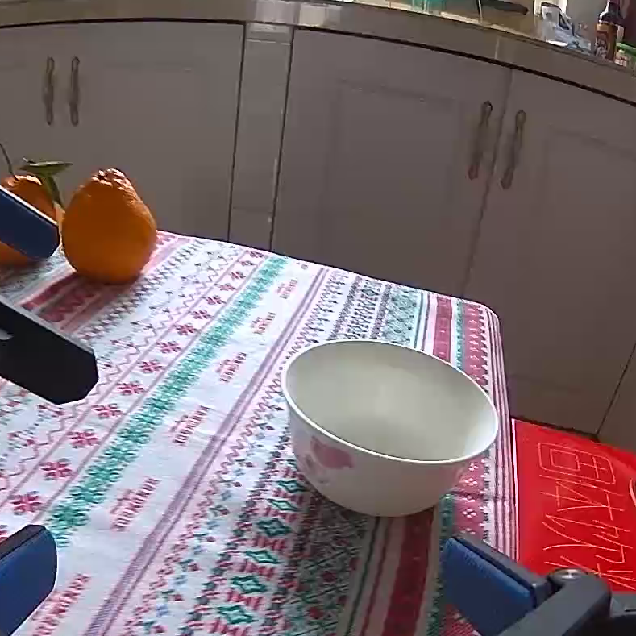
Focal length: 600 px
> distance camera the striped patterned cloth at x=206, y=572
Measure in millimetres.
258
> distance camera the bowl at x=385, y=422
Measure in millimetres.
337
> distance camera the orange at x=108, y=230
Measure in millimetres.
456
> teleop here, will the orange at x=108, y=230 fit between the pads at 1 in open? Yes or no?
No
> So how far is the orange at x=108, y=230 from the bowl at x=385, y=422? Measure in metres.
0.269
